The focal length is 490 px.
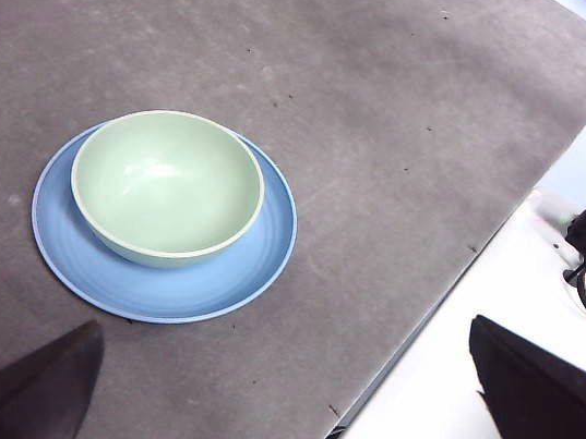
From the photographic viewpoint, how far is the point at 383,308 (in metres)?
0.42

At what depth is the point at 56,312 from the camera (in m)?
0.35

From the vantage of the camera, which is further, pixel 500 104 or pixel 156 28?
pixel 500 104

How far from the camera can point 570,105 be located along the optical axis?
691 millimetres

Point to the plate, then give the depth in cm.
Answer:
(260, 267), 40.3 cm

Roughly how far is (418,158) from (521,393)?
0.47 m

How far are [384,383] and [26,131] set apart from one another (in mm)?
366

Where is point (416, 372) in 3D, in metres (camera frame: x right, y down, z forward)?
(0.098, 0.121, 0.396)

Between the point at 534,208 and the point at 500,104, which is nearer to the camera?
the point at 534,208

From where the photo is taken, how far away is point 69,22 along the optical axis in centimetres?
52.0

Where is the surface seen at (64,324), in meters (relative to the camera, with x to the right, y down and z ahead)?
(-0.158, 0.073, 0.344)

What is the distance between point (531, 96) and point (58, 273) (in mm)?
624

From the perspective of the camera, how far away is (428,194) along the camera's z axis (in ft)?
1.68

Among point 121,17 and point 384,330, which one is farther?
point 121,17

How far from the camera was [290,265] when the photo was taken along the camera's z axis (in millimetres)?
422

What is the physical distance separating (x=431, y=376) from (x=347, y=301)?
0.09 m

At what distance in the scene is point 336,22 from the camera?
65.8 centimetres

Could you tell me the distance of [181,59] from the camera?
21.03 inches

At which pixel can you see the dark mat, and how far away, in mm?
[390, 94], 596 mm

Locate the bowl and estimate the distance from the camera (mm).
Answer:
[168, 186], 429 mm
